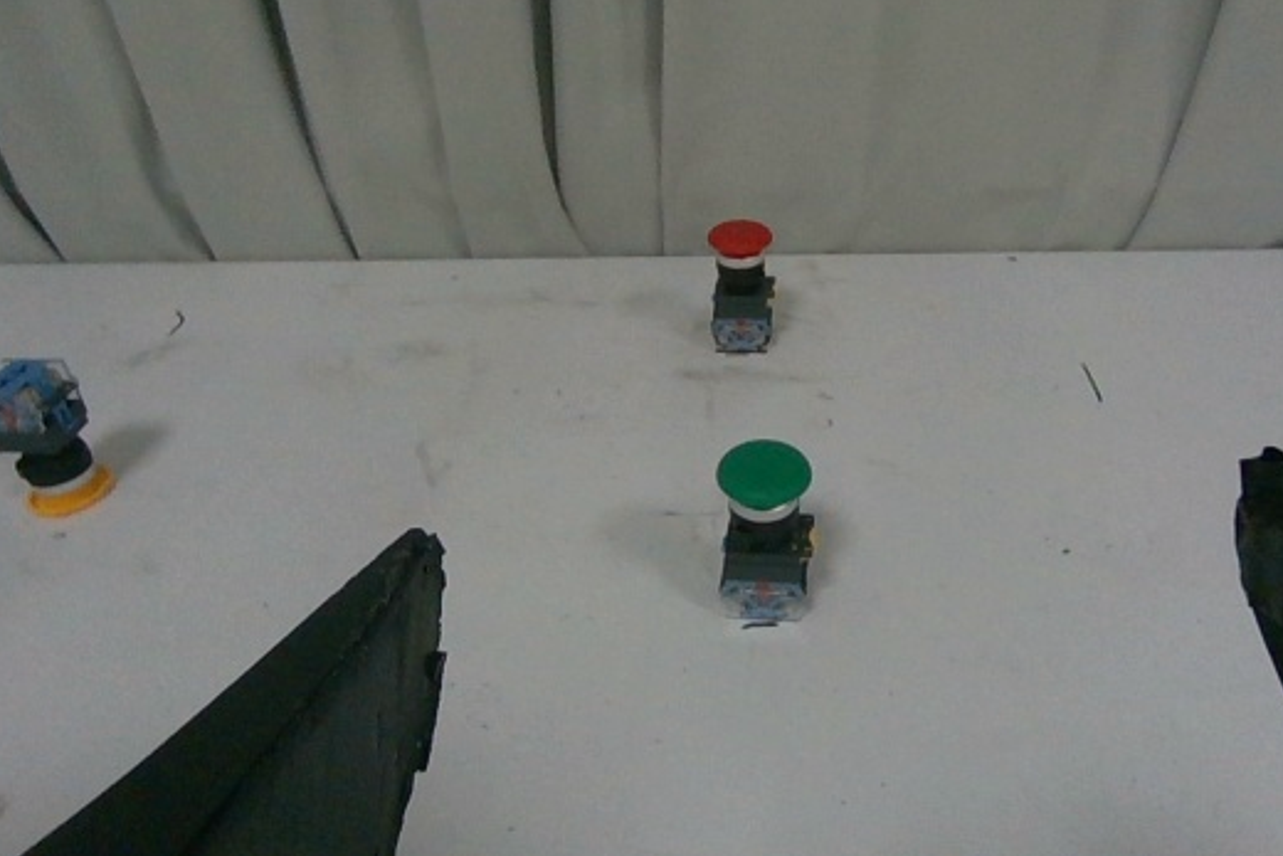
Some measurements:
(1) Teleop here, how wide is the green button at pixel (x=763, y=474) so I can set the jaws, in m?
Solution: 0.038m
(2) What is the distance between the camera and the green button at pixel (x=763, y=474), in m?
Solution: 0.395m
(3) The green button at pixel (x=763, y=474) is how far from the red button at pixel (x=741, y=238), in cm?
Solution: 21.1cm
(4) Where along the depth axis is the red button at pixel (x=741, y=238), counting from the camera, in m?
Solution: 0.576m
